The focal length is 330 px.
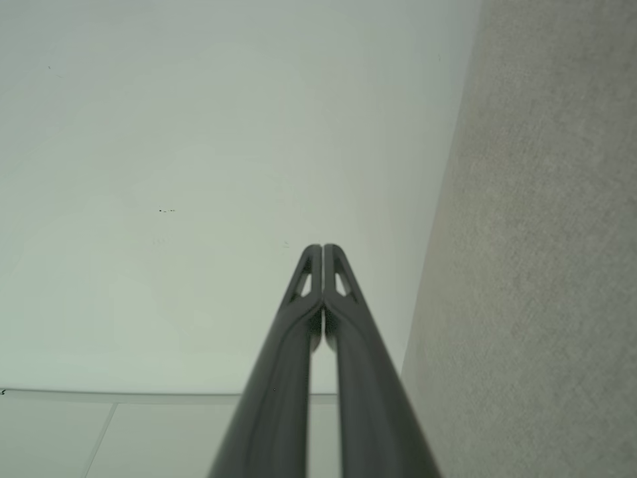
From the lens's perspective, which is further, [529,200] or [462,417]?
[462,417]

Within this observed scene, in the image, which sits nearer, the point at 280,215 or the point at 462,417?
the point at 462,417

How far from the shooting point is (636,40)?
0.129m

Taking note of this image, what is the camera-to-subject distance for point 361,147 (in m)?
0.508

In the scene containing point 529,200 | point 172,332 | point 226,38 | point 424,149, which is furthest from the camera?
point 172,332

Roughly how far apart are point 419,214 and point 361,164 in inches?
5.64

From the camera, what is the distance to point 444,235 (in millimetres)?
344

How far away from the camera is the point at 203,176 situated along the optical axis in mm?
529

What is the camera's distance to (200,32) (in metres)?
0.437

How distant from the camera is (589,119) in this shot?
155 mm

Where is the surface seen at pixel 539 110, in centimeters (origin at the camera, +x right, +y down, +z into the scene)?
(13.5, -7.8, 19.1)

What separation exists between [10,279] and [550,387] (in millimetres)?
878

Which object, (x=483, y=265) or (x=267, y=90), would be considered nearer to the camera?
(x=483, y=265)

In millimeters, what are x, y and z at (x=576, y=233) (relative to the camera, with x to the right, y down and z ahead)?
(136, -3, 165)

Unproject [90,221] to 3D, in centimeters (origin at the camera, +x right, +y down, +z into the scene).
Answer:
(-40.7, -3.2, 56.7)

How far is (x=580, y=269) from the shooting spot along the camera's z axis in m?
0.163

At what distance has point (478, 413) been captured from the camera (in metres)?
0.264

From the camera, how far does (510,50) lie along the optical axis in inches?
8.57

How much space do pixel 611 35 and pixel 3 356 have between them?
3.757 feet

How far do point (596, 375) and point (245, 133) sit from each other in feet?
1.589

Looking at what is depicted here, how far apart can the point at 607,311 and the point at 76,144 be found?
0.657 m

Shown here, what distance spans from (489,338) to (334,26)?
0.426 meters

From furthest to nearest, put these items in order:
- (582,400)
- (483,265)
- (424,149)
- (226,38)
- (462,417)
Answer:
(424,149), (226,38), (462,417), (483,265), (582,400)
